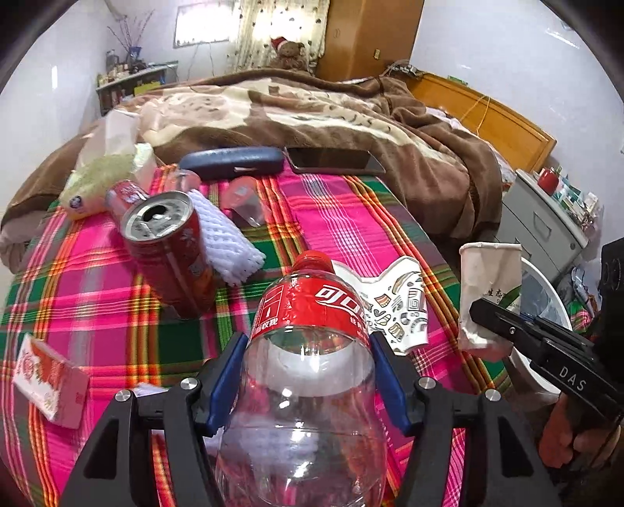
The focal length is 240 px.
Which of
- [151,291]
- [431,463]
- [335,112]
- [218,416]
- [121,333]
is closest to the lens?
[431,463]

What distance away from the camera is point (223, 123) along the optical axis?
502 mm

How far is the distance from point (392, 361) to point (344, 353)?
0.070 ft

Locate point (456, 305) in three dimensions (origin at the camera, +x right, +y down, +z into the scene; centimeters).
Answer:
(15.3, 3.3, 21.4)

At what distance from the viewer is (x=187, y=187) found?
22.5 cm

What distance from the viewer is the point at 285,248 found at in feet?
0.74

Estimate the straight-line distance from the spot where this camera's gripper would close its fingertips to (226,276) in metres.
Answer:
0.09

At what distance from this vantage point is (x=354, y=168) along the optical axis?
1.122ft

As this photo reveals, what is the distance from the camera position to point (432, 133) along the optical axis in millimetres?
758

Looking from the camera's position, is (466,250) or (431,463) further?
(466,250)

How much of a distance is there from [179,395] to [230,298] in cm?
12.4

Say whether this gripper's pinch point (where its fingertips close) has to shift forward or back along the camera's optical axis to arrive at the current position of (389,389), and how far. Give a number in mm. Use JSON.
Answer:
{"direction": "back", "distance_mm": 51}

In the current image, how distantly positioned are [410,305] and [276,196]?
197 mm

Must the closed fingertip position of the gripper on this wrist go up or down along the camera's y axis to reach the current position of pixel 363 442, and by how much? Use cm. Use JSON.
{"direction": "down", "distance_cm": 2.2}

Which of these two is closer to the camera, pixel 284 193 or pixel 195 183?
pixel 195 183

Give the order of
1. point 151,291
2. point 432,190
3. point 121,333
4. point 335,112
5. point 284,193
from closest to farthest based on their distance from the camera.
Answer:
1. point 121,333
2. point 151,291
3. point 284,193
4. point 432,190
5. point 335,112

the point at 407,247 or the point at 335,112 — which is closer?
the point at 407,247

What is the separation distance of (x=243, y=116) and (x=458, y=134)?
81.0 cm

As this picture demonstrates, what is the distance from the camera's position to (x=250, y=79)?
40.71 inches

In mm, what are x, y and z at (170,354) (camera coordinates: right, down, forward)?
(-101, 59, 146)

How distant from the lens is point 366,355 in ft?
0.30

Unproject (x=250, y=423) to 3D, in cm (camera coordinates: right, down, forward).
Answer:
(-1.9, 4.9, 6.7)

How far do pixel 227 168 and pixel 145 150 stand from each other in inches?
5.05

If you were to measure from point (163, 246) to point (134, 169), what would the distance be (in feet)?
0.66

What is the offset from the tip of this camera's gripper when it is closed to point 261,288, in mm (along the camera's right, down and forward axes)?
(-40, -22, 65)

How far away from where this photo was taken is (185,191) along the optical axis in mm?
224

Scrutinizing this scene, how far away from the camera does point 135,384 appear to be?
0.13m
